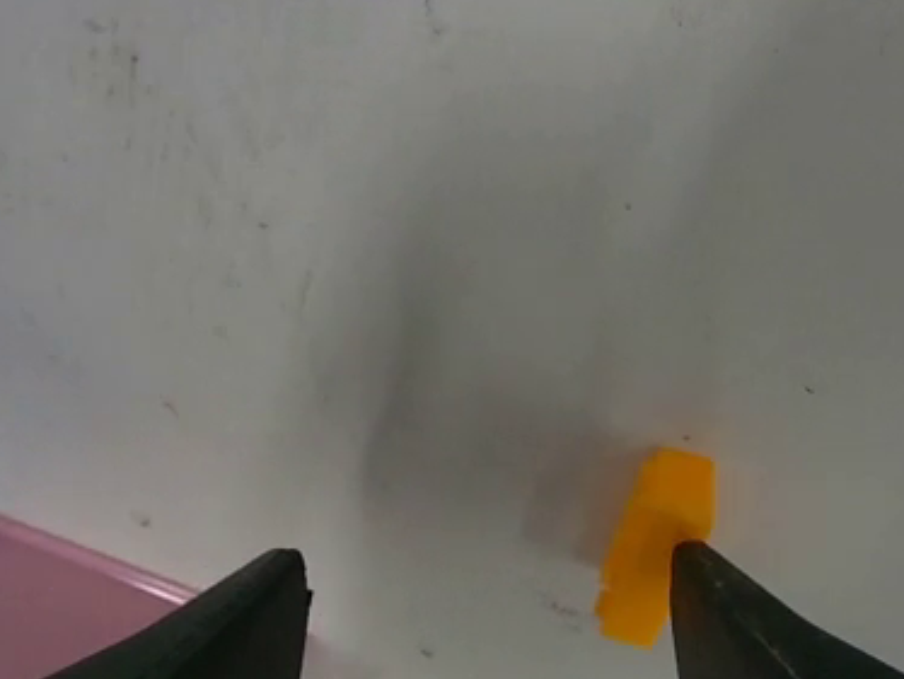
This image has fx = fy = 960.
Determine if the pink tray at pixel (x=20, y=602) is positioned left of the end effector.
yes
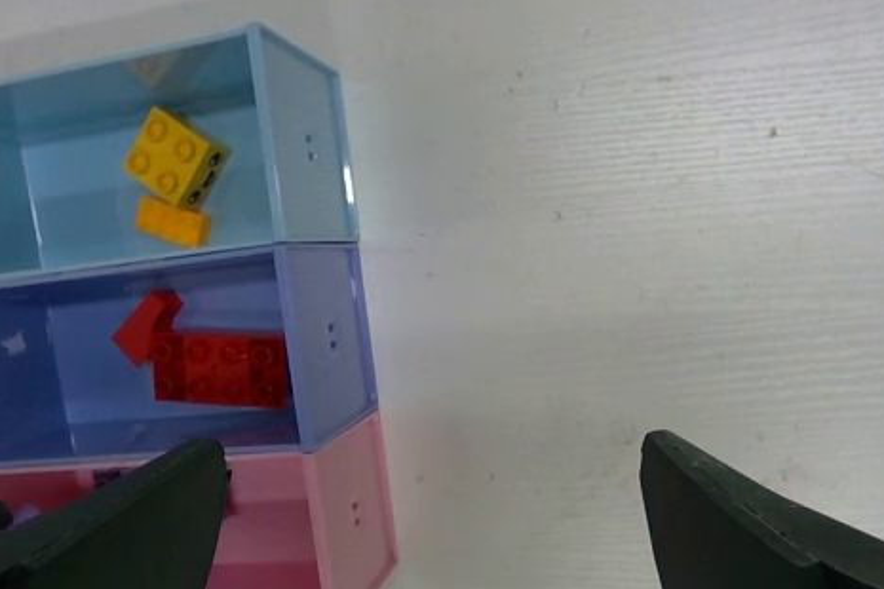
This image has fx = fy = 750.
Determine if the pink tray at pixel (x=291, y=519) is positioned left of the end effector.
yes
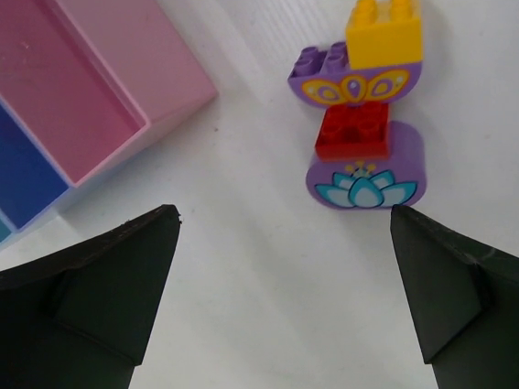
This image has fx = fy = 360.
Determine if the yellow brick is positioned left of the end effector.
no
